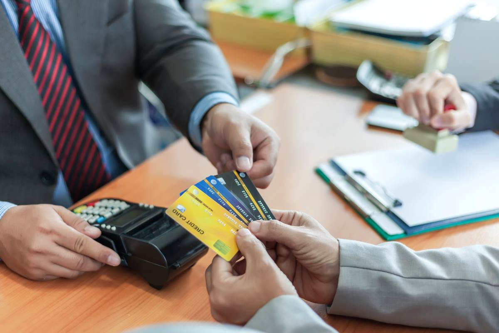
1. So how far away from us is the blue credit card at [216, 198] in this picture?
0.779 m
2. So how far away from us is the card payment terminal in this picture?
0.796 m
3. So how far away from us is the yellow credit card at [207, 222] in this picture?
0.756 m
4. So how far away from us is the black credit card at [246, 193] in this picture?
0.809 m
